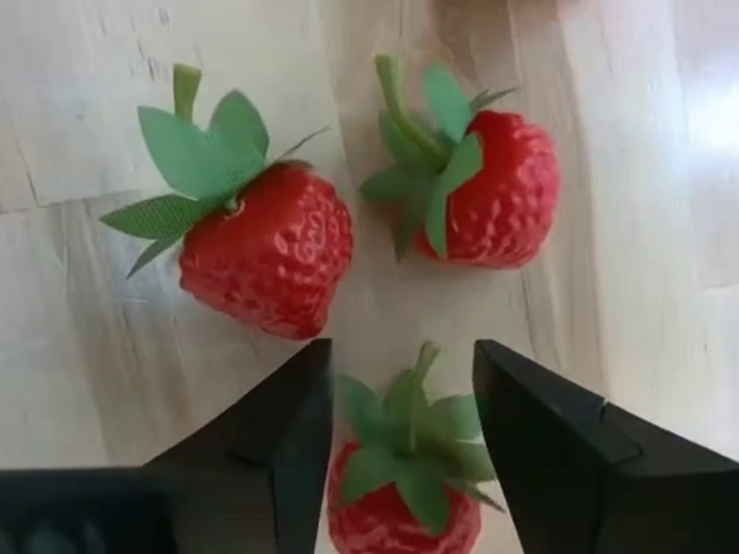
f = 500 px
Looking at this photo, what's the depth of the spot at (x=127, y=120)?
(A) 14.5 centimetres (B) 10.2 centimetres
B
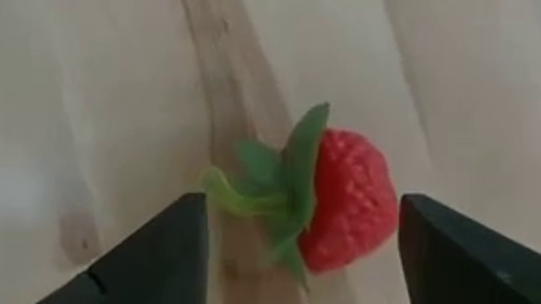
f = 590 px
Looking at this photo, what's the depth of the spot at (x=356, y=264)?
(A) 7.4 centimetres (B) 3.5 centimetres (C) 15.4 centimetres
C
